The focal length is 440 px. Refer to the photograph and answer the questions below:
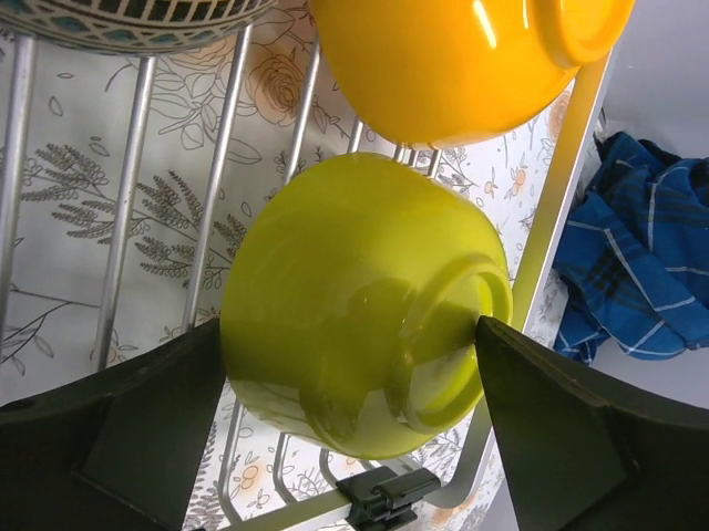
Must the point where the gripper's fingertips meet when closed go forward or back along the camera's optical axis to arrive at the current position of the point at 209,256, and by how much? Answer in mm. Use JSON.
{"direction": "forward", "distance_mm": 26}

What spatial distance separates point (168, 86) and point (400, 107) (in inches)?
3.15

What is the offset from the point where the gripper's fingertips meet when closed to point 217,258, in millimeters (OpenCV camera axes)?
(-55, -24, 29)

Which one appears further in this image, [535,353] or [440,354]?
[440,354]

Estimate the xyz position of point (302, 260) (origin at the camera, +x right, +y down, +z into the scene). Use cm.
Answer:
(-1.4, -0.3, 11.4)

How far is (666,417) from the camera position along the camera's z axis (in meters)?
0.064

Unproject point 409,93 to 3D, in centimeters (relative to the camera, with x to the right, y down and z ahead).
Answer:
(1.6, -5.1, 12.6)

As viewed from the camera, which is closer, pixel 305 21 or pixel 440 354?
pixel 440 354

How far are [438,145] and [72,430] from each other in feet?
0.433

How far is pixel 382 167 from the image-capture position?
0.132m

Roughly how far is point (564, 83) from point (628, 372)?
0.466 metres

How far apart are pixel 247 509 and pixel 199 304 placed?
12.5 cm

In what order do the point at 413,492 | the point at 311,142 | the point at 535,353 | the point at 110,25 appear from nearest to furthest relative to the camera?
the point at 110,25 < the point at 535,353 < the point at 413,492 < the point at 311,142

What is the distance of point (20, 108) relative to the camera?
0.090 metres

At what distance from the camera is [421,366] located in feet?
0.399

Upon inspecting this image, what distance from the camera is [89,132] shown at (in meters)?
0.136

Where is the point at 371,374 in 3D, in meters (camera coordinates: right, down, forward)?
(0.004, 0.027, 0.113)

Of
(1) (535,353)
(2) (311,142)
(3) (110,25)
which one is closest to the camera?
(3) (110,25)

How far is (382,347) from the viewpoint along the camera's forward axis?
0.112 metres

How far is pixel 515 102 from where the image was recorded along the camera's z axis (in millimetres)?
131

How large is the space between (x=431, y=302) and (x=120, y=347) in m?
0.119

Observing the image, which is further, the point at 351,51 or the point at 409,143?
the point at 409,143

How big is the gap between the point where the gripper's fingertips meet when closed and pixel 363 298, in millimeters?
41

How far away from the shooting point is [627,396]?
7.9cm

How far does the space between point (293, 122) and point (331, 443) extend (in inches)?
5.04

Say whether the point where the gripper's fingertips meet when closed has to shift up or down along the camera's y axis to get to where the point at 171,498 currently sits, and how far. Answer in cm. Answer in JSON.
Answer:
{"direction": "down", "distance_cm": 3.5}

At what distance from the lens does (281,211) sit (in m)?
0.122
